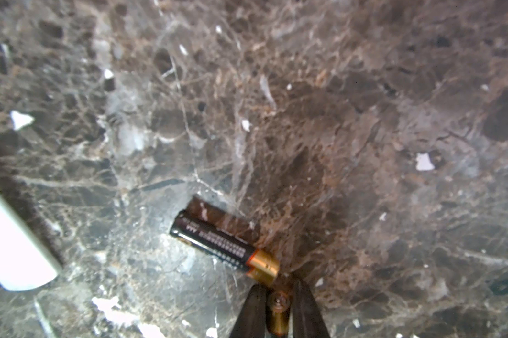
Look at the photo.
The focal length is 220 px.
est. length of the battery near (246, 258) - 4.3 cm
